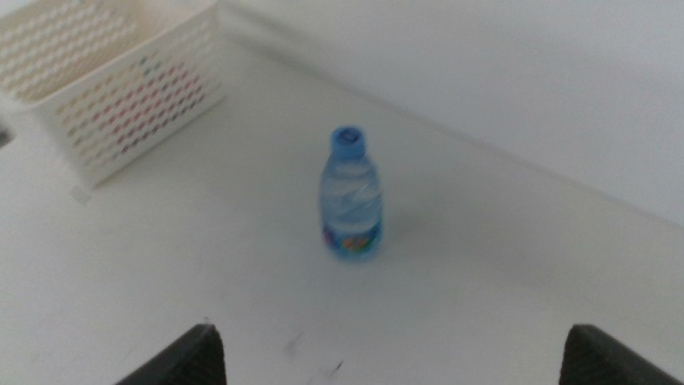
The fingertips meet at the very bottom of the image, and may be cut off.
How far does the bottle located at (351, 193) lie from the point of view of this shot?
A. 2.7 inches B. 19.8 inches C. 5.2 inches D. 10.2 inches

B

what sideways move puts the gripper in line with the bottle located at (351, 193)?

left: 0.7 inches

